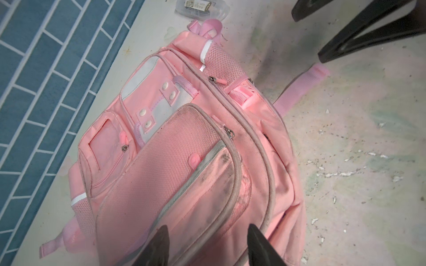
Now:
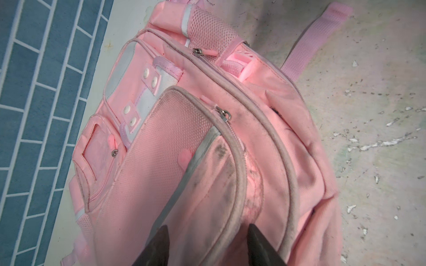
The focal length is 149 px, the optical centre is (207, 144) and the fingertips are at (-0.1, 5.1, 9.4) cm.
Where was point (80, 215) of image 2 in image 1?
[77, 200]
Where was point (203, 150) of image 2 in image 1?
[211, 155]
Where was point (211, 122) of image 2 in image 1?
[219, 136]
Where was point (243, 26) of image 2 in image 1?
[249, 63]
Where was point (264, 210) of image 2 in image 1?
[250, 205]
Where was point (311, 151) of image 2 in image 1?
[288, 169]
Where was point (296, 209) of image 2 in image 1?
[272, 206]
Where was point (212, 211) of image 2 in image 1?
[213, 200]
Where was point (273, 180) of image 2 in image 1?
[259, 185]
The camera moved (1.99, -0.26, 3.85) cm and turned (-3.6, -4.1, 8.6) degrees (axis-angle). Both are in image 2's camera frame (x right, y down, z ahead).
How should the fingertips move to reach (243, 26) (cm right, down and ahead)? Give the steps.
Same point in image 1: (249, 63)
Lens distortion: small
Corrected for the turn = (249, 63) rotated by (3.6, 4.1, -8.6) degrees = (248, 42)
Shift in y = 42 − 26 = 16 px
Pixels from centre = 42 − 144 = -102 px
Depth = (focal length × move down − pixels from centre × move ahead) ÷ shift = (149 × (-0.26) − (-102) × 3.85) ÷ 16 = (-38.74 − (-392.7)) ÷ 16 = 353.96 ÷ 16 = 22.1 cm
Right of the camera ≈ 5.4 cm
Down from the camera ≈ -16.5 cm
Offset = (right, down, depth) − fingertips = (5.4, -16.5, 22.1) − (-0.1, 5.1, 9.4) = (5.5, -21.6, 12.7) cm
Between the fingers? no
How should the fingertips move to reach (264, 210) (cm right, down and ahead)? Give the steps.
Same point in image 1: (250, 205)
Lens distortion: small, but non-square pixels can throw off triangulation
Estimated depth ≈ 9.9 cm
Right of the camera ≈ 3.8 cm
Down from the camera ≈ 4.1 cm
Offset = (right, down, depth) − fingertips = (3.8, 4.1, 9.9) − (-0.1, 5.1, 9.4) = (3.9, -1.0, 0.5) cm
Between the fingers? maybe
